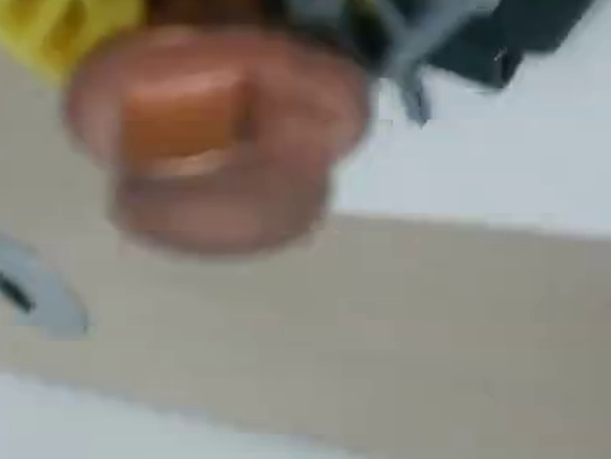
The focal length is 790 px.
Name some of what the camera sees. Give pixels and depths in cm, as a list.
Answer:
- held metal bolt (217,130): 7.0 cm

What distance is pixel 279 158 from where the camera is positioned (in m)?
0.073

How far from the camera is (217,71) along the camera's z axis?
72 millimetres

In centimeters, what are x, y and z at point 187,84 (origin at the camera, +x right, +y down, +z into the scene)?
(-1.1, -1.3, 7.1)

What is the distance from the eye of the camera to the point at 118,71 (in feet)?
0.235

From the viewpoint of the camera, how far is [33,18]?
0.266 ft

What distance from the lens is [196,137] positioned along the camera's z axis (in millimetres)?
70

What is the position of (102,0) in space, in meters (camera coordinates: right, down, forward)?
(-0.021, -0.023, 0.081)

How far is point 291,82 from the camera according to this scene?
0.073 meters

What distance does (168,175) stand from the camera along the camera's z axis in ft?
0.227

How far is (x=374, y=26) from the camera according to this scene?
0.271 ft
